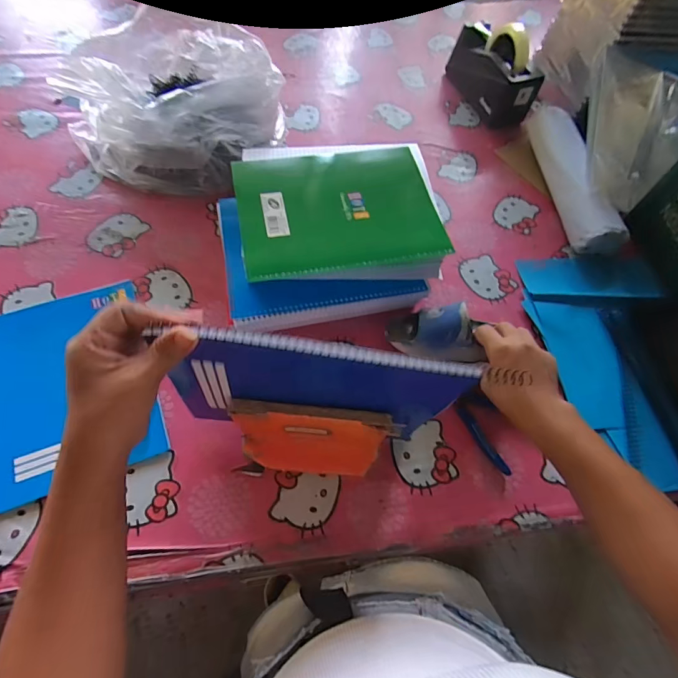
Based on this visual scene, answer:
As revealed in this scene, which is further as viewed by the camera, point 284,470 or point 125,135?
point 125,135

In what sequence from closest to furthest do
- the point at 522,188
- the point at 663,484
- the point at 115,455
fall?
the point at 115,455 → the point at 663,484 → the point at 522,188

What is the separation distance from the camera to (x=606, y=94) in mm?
637

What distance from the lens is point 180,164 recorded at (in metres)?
0.598

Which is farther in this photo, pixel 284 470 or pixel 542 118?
pixel 542 118

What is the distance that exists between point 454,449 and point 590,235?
39.2cm

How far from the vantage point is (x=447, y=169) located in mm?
710

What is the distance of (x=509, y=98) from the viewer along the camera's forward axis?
727mm

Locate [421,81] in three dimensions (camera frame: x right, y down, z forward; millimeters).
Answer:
(175, -544, 834)

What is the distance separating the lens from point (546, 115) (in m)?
0.714

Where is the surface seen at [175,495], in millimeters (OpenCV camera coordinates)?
(-181, 173, 435)

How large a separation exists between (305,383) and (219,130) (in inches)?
15.16

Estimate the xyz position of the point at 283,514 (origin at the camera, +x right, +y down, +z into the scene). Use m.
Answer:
(-0.061, 0.191, 0.430)

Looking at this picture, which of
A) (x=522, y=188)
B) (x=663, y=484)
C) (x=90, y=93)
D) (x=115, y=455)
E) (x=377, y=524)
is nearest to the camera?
(x=115, y=455)

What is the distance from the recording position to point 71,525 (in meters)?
0.258

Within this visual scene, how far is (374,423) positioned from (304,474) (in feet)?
0.440

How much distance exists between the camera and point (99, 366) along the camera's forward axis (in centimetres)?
25.9

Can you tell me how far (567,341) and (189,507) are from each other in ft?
1.766

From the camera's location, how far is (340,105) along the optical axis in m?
0.780

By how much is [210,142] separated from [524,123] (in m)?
0.599

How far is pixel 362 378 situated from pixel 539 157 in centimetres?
55.7

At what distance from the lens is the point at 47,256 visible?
568mm

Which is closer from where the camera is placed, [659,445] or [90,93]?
[659,445]
